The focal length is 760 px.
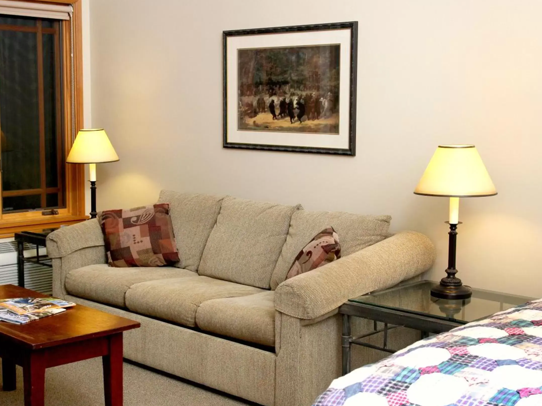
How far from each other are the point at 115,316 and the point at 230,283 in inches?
42.6

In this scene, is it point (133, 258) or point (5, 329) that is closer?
point (5, 329)

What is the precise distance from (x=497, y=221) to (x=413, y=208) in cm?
45

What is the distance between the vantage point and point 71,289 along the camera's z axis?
441 centimetres

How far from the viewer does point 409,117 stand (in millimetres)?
3881

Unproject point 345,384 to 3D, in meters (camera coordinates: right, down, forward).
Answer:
(0.17, 0.41, 1.74)

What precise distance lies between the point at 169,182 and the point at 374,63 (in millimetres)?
1785

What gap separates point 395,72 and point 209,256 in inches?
57.1

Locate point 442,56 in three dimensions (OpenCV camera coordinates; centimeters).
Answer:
(83, -71, 374)

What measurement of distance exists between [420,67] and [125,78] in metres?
2.36

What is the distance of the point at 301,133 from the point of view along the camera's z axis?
4.35 metres

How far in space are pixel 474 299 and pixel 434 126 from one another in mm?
901

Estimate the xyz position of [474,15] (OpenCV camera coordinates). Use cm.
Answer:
(95, -87, 362)

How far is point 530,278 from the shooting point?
3.54 m

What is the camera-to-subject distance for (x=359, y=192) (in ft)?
13.5

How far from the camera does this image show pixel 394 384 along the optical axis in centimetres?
168

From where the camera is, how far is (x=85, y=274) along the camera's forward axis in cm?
434

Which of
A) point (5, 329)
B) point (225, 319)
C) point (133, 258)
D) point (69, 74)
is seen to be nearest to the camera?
point (5, 329)

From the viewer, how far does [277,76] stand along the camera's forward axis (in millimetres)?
4440

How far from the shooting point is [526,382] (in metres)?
1.62

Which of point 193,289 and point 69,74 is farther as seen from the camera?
point 69,74

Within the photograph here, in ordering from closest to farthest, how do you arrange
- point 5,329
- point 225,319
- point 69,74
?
point 5,329, point 225,319, point 69,74

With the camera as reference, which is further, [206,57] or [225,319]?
[206,57]
